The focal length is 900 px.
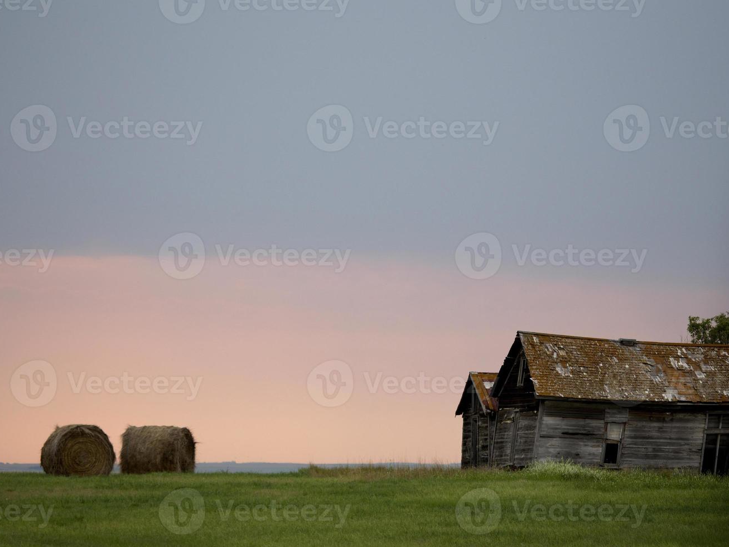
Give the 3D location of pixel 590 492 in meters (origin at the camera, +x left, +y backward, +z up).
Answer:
(-6.91, -27.42, -6.68)

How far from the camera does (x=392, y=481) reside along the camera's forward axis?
31025 mm

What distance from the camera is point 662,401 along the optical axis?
38.2 metres

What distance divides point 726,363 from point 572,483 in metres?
15.4

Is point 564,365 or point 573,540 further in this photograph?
point 564,365

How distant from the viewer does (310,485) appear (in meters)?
29.5

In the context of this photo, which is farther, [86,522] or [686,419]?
[686,419]

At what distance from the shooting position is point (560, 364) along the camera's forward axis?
3872 centimetres

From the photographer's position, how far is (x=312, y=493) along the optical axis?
88.5 feet

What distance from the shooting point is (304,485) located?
97.4 feet

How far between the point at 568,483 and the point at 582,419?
811cm

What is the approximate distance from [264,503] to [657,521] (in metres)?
10.4

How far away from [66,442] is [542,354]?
19788 millimetres

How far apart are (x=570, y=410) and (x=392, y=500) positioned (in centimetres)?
1449

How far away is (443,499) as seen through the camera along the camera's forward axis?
2548 centimetres

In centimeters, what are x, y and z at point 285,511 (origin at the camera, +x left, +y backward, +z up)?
(203, -2320, -615)

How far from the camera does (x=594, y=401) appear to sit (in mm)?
37616

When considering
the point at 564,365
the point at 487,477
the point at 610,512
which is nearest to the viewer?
the point at 610,512

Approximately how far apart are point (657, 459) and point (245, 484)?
18.6 metres

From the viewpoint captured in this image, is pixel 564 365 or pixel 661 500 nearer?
pixel 661 500

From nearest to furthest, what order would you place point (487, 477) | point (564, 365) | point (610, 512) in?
point (610, 512) < point (487, 477) < point (564, 365)

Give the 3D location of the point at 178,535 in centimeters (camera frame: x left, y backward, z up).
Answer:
(400, -1928, -562)

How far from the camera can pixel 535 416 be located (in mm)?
37666
